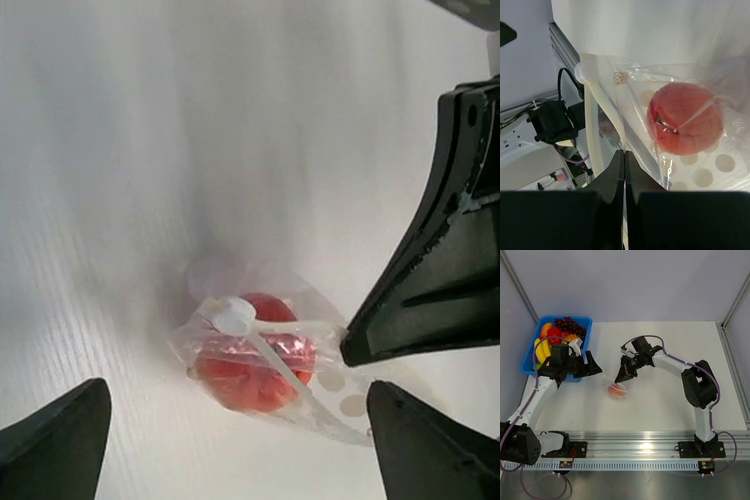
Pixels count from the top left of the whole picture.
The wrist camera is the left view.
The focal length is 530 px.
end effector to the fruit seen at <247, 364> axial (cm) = 7.2
